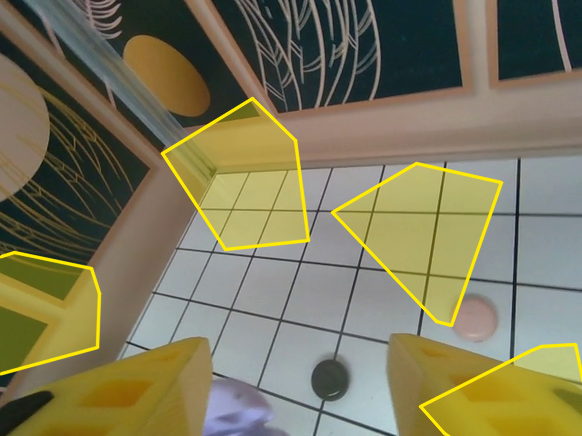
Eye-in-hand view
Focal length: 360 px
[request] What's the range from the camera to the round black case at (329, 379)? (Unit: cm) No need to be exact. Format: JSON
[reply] {"value_cm": 44}
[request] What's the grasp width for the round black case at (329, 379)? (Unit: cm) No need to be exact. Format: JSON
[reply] {"value_cm": 5}
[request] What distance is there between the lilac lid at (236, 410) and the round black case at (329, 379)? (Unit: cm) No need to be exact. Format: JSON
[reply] {"value_cm": 34}
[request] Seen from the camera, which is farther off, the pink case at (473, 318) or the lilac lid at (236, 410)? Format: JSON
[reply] {"value": "pink case"}
